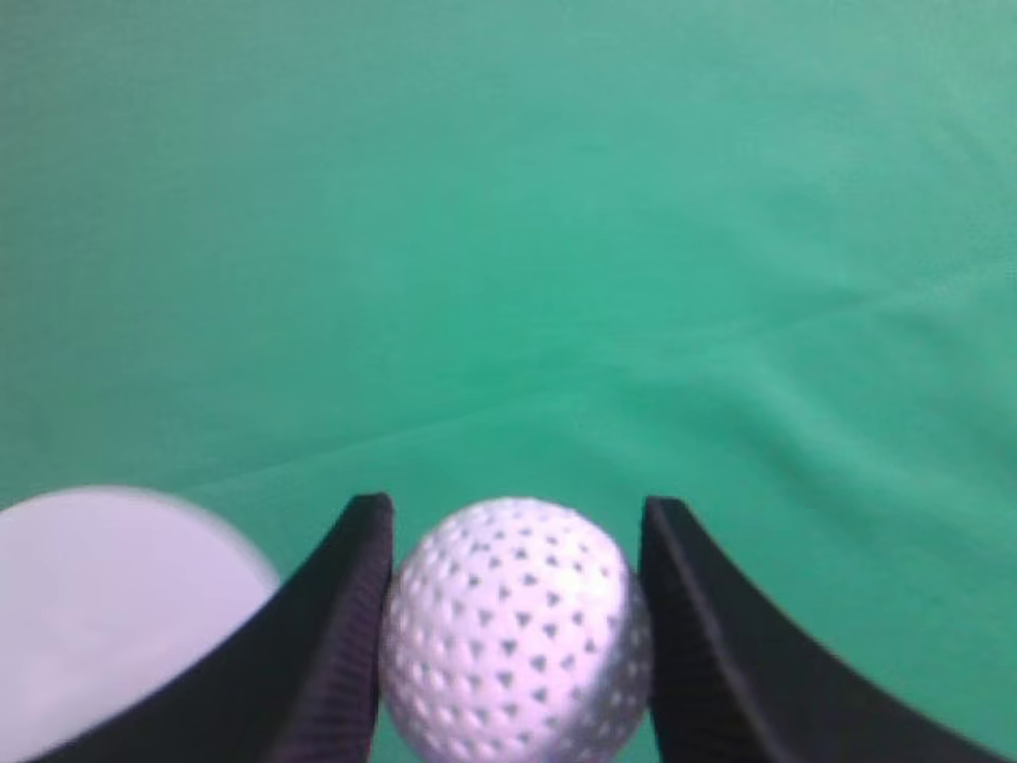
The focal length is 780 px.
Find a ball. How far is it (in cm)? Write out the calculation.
Pixel: (517, 627)
Edges: (385, 630), (649, 630)
Size in the image = 649 − 385 = 264 px
Physical size ≈ 3.4 cm
Distance = focal length × physical size ÷ size in the image = 780 × 3.4 ÷ 264 = 10.0 cm
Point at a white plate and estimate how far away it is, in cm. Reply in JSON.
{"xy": [112, 611], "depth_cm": 24.8}
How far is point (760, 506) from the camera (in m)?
0.243
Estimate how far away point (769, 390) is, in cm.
24.0
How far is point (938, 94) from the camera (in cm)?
23.1
